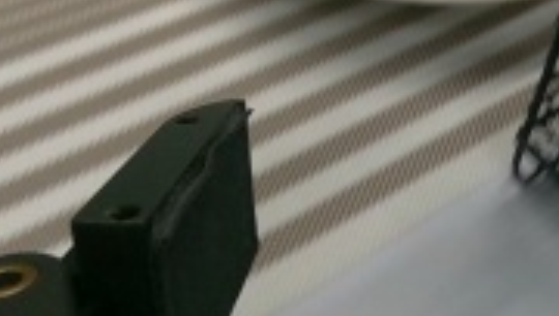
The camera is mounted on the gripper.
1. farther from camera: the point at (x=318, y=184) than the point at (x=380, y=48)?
no
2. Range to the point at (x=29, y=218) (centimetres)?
24.3 cm or so.
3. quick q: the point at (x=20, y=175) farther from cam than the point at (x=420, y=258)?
yes
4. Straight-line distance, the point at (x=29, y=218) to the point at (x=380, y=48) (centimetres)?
About 14.4 cm apart.
